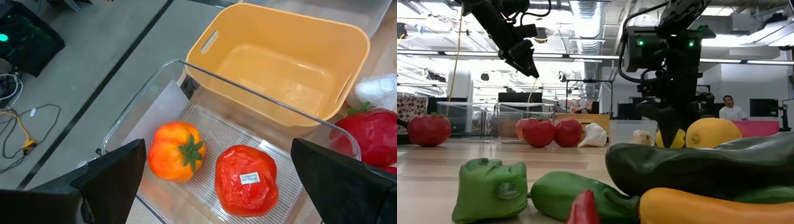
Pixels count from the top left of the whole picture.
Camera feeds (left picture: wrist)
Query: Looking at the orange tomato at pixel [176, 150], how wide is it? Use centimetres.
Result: Maybe 6.9 cm.
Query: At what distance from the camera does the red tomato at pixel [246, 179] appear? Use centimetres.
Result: Somewhere near 21.5 cm.
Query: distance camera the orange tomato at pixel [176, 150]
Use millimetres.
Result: 247 mm, roughly.
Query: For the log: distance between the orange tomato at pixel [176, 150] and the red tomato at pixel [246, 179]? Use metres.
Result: Straight line: 0.088 m.
